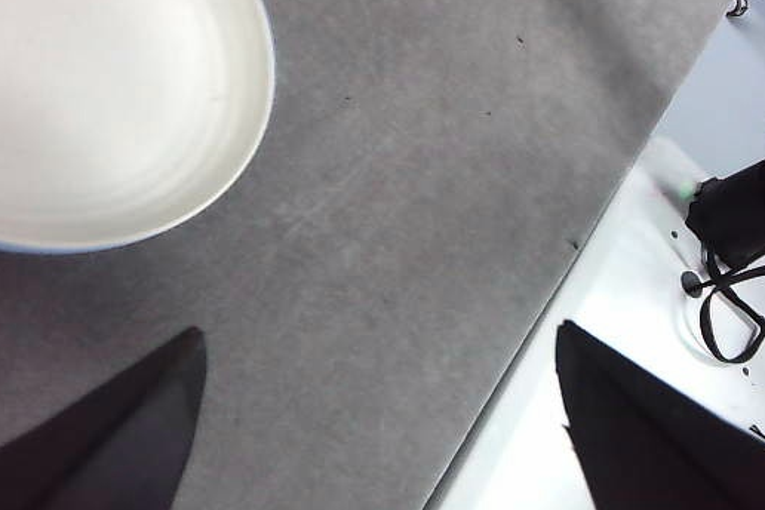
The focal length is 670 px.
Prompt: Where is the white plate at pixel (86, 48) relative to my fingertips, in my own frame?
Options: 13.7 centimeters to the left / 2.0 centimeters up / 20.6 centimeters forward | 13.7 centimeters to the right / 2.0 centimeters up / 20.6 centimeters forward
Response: 13.7 centimeters to the left / 2.0 centimeters up / 20.6 centimeters forward

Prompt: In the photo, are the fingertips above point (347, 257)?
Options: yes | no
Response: no

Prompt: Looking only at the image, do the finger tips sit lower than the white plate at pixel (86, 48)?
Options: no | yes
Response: yes

